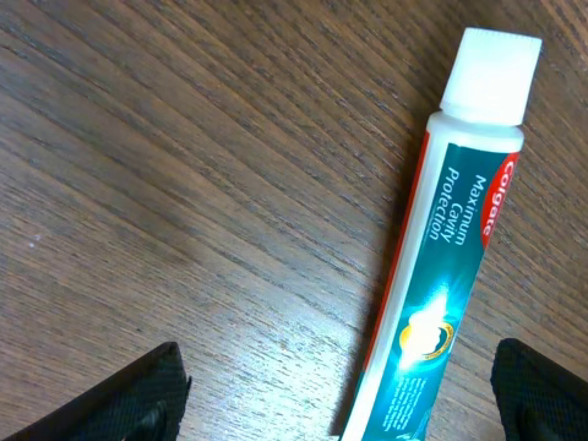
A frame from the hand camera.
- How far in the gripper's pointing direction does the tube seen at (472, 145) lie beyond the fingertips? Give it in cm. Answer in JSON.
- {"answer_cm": 1.7}
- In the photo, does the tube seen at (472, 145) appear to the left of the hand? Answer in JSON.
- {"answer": false}
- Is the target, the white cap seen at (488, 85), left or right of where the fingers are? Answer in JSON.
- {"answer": "right"}
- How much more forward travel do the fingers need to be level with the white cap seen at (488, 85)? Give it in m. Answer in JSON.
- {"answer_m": 0.021}
